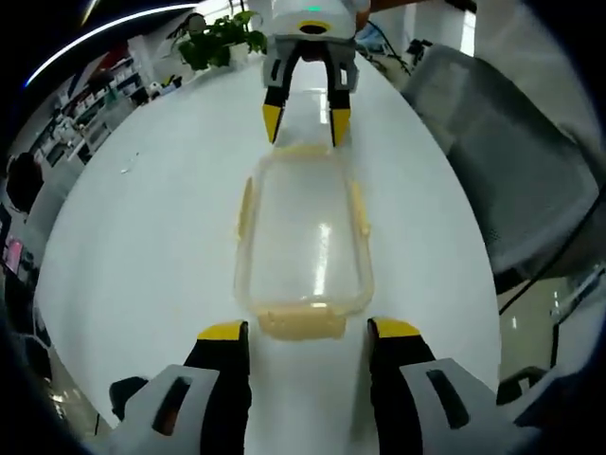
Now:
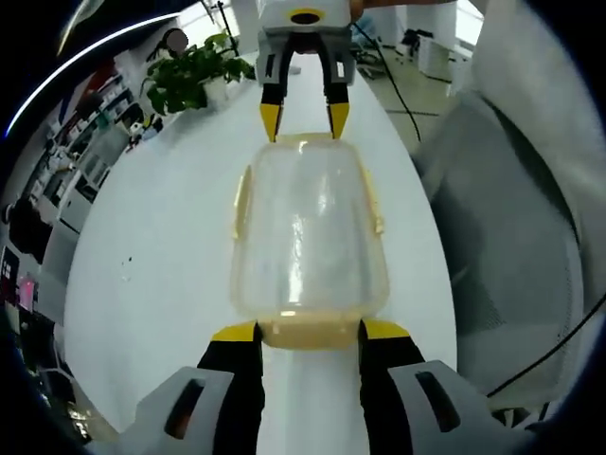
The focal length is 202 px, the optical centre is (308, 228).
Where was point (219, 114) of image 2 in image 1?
[237, 73]
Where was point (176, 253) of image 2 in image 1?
[189, 136]
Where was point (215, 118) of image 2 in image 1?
[233, 77]
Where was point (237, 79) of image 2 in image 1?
[256, 50]
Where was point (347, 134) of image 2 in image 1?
hidden
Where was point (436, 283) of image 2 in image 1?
[428, 148]
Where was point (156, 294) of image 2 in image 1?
[157, 167]
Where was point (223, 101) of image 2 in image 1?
[243, 62]
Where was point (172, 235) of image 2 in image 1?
[188, 128]
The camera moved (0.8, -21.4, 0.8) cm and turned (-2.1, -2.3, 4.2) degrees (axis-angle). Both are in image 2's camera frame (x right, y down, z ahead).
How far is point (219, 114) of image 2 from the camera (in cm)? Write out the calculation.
Match in image 1: (237, 73)
Lens distortion: too large to triangulate
Depth by eye: about 53.7 cm
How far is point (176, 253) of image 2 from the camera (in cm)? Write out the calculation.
Match in image 1: (189, 136)
Lens distortion: too large to triangulate
Depth by eye: about 30.0 cm
